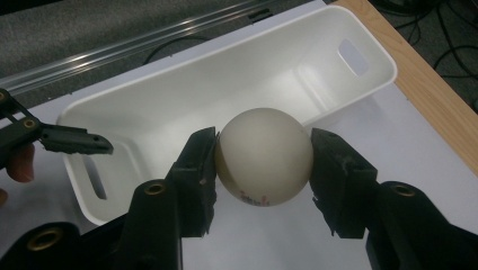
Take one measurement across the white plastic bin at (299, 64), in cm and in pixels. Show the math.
True span ≈ 27.7 cm
Opposite edges: (68, 171), (364, 28)
Apparent span = √((364 - 68)² + (171 - 28)²) = 329 px
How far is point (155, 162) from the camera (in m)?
0.266
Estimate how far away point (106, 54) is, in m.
1.089
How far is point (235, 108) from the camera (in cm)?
29.5
